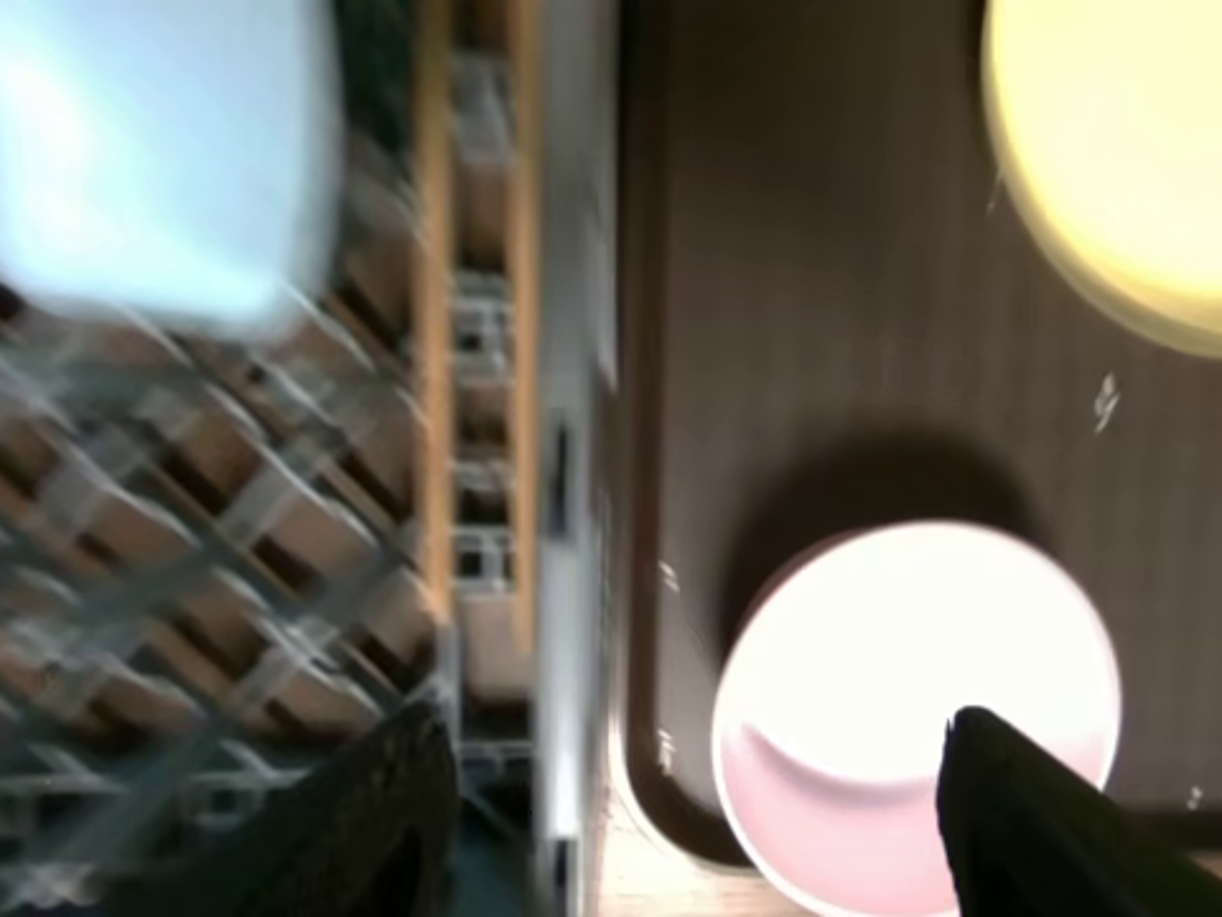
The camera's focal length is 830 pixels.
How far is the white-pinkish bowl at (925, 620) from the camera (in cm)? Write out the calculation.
Real span ~ 13.5 cm
Opposite edges: (744, 848), (1063, 573)
Apparent span = sqrt((1063 - 744)**2 + (848 - 573)**2) = 421 px
Distance from the camera = focal length * real span / apparent span = 830 * 13.5 / 421 = 26.6 cm
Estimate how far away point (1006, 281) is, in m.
0.27
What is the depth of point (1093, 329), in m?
0.27
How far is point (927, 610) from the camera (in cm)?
27.2
